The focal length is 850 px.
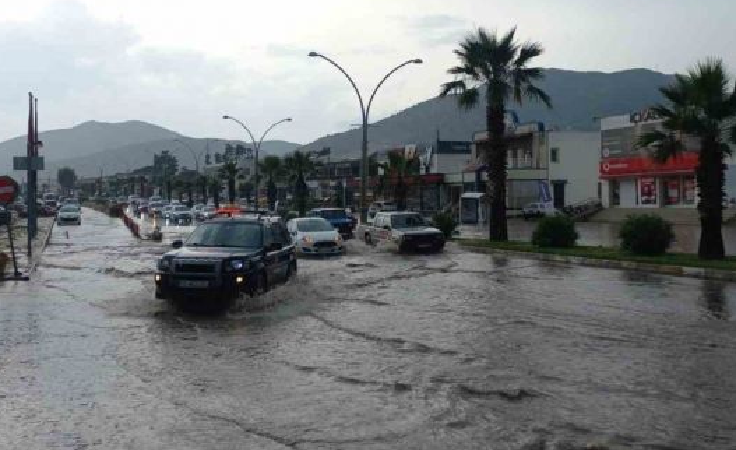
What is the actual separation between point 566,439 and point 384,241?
2468 centimetres

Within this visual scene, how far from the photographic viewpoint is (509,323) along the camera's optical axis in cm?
1274

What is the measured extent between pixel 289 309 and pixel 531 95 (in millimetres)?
19917

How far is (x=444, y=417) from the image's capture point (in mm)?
7290

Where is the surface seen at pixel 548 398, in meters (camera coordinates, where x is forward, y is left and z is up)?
(7.96, -1.67, -1.61)

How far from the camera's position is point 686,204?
5426cm

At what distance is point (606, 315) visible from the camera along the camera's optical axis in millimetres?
13625

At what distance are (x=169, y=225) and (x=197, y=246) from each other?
133 feet

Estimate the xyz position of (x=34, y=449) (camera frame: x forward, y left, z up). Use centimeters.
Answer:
(628, 249, -167)

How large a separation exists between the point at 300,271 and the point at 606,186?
4447cm

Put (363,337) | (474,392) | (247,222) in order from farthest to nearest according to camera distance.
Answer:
(247,222) → (363,337) → (474,392)

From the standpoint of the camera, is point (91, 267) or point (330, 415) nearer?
point (330, 415)

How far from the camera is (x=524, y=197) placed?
65680 millimetres

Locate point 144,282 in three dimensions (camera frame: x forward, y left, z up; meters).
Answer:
(19.24, 5.11, -1.33)

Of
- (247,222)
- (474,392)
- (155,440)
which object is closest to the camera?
(155,440)

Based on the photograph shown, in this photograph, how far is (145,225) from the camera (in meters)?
51.5

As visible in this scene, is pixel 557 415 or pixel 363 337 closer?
pixel 557 415

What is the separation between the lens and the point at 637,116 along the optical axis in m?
58.2

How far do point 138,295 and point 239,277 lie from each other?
139 inches

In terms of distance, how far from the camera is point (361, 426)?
6976mm

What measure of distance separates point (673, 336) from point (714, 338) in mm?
500

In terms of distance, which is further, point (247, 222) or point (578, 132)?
point (578, 132)

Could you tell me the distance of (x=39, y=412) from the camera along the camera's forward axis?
24.1 feet
